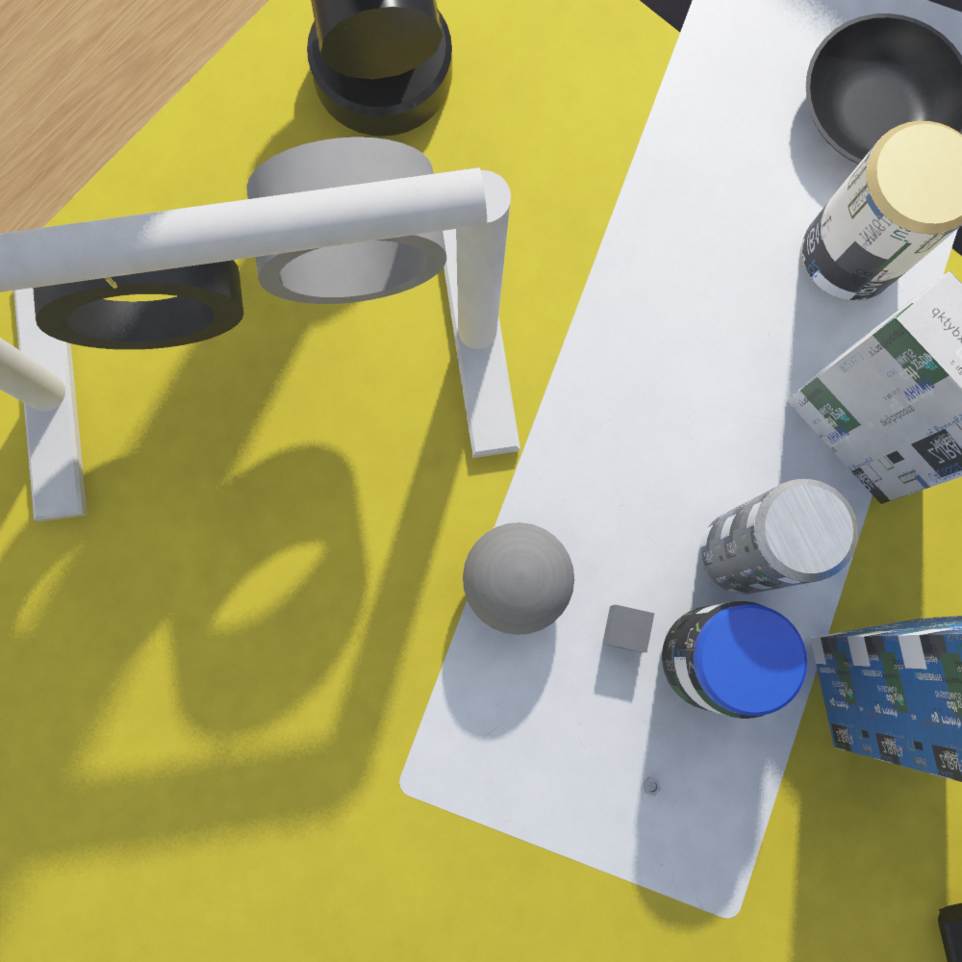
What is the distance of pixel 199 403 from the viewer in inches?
26.60

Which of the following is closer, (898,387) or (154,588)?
(898,387)

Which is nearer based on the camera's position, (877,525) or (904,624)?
(904,624)

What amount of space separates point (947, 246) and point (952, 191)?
0.441 ft

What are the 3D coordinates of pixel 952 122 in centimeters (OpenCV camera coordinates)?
(31.2, -23.7, 69.4)

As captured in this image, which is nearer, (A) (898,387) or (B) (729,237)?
(A) (898,387)

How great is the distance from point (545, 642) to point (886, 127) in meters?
0.414

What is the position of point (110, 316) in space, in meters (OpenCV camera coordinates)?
(-0.208, -0.093, 0.591)

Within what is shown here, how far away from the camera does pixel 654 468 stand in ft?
2.209

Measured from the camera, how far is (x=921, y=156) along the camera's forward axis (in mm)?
579

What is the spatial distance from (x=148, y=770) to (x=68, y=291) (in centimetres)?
29.6

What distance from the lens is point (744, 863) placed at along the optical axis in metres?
0.636

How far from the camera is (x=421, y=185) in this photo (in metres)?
0.462

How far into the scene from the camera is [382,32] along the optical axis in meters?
0.599

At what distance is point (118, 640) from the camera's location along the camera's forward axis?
652mm

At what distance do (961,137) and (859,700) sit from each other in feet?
1.044

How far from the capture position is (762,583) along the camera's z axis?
0.581 meters

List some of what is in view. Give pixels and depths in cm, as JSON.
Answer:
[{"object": "jar", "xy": [735, 659], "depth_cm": 55.9}]
